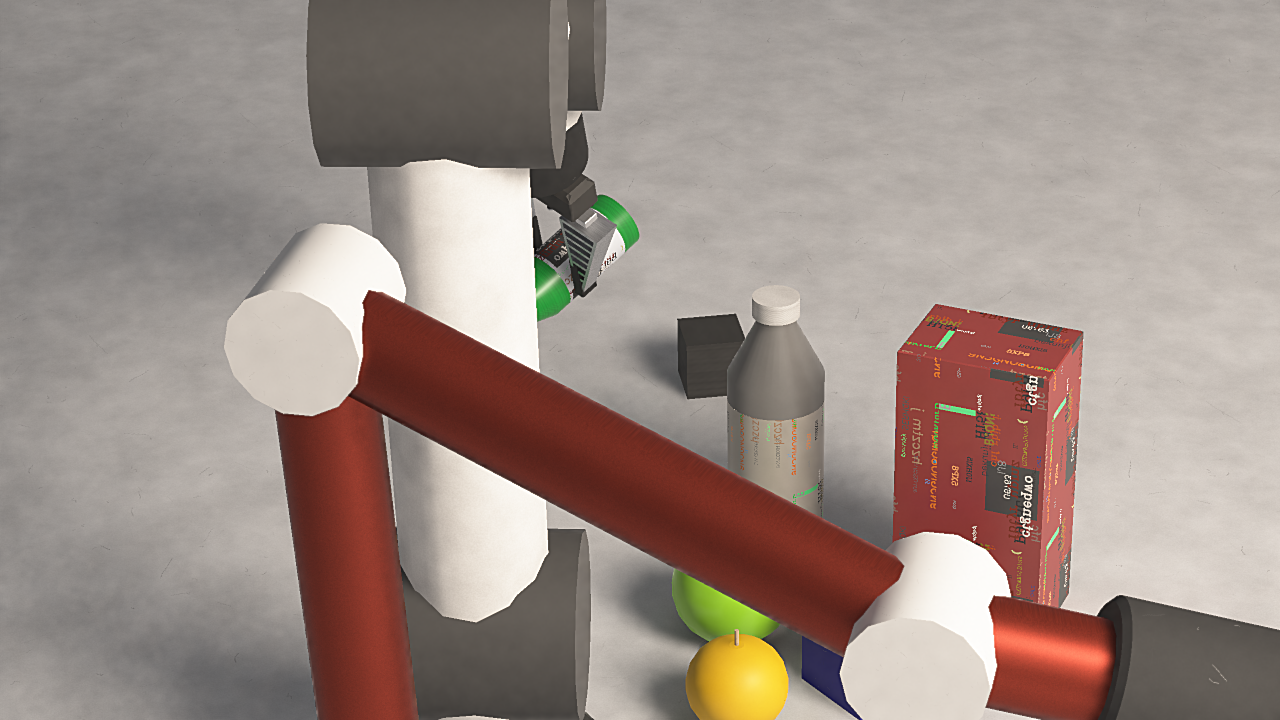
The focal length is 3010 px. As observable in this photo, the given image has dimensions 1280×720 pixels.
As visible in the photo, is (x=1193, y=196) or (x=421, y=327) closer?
(x=421, y=327)

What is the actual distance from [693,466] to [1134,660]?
7.43 inches

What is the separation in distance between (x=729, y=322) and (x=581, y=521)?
0.23m

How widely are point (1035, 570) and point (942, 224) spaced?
0.60 m

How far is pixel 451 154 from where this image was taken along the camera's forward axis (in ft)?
4.78

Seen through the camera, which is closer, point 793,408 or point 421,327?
point 421,327

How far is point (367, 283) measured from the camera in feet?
4.09

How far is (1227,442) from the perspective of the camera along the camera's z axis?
2062 mm

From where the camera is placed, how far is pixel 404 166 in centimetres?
146.9

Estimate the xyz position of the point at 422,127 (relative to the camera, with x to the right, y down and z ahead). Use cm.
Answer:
(-10.4, -11.1, 144.1)

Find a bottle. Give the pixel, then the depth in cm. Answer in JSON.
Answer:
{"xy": [778, 403], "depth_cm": 188.0}

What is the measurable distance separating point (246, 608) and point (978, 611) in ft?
2.74

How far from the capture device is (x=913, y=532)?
1845mm

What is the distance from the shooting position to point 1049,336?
180.3cm

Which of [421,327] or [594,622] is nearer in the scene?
[421,327]

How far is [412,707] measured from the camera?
4.402 feet

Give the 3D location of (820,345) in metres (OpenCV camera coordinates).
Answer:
(0.132, -0.011, 2.197)

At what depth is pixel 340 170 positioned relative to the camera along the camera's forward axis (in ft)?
8.14
